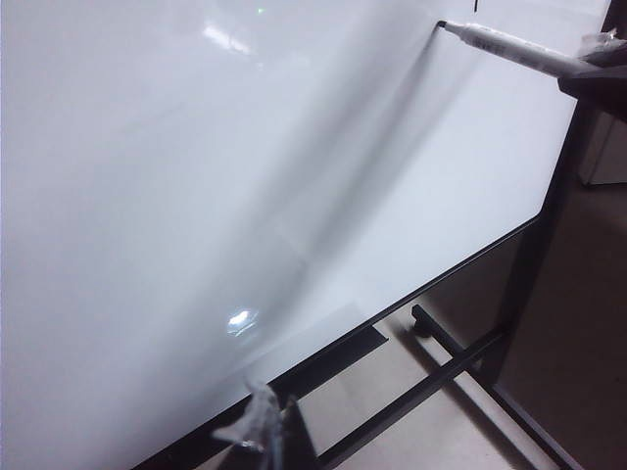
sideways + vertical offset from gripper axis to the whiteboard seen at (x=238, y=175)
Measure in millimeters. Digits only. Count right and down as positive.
(-56, +42)
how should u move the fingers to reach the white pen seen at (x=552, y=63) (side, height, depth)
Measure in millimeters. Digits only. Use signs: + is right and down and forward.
(+162, -35, +256)
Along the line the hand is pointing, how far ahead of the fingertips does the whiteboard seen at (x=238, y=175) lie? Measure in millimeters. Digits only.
248
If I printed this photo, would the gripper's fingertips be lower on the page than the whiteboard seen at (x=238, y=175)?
yes
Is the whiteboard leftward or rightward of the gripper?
left
